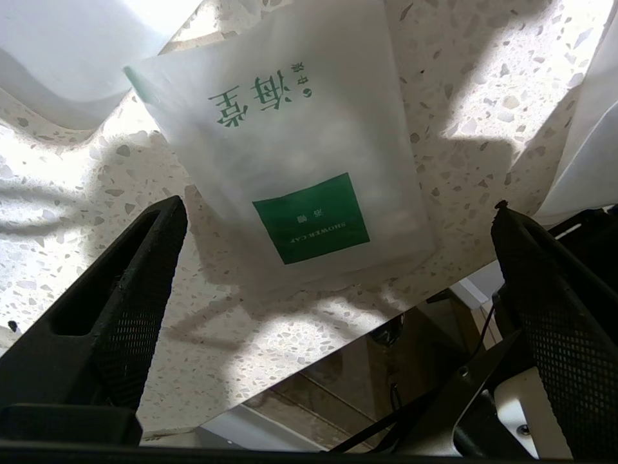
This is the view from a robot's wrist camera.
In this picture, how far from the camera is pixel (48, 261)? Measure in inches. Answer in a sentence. The range from the camera to pixel (48, 261) is 6.2 in.
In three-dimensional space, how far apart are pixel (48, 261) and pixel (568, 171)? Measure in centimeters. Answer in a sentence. The direct distance between pixel (48, 261) and pixel (568, 171) works out to 17.7 cm.
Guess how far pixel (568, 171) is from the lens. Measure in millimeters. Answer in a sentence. Pixel (568, 171) has a depth from the camera of 110 mm.
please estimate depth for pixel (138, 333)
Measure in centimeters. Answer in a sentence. The estimated depth of pixel (138, 333) from the camera is 9.8 cm.
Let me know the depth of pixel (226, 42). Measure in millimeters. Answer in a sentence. Relative to the camera, pixel (226, 42) sits at a depth of 100 mm.
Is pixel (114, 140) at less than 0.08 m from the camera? Nope.
